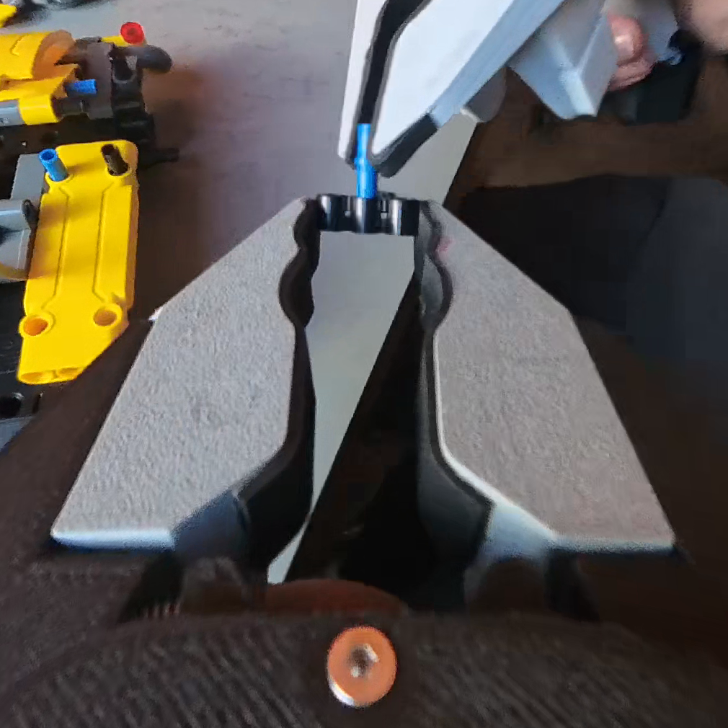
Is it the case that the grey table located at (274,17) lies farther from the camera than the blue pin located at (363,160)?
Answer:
yes
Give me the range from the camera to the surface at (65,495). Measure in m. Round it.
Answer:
0.07
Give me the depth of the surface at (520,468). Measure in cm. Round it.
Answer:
7
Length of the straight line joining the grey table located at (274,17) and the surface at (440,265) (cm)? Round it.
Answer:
19
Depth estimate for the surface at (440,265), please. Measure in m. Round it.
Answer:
0.10
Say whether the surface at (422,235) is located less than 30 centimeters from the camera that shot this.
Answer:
yes
